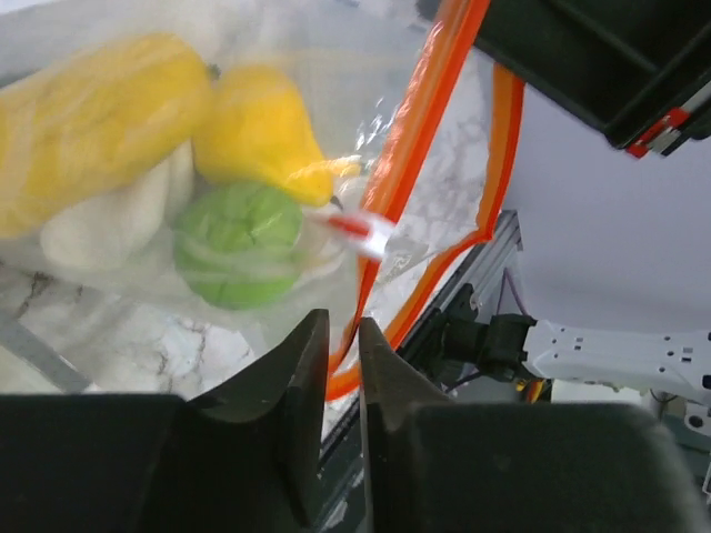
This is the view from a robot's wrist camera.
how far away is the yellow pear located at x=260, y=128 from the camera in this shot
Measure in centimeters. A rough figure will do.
roughly 25 centimeters
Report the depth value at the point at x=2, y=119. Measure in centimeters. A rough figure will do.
roughly 22 centimeters
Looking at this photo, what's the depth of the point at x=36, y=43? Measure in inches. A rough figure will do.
roughly 10 inches
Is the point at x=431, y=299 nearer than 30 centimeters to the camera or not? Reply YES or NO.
NO
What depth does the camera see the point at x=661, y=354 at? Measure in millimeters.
roughly 444 millimeters
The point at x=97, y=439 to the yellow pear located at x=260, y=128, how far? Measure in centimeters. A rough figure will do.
roughly 24 centimeters
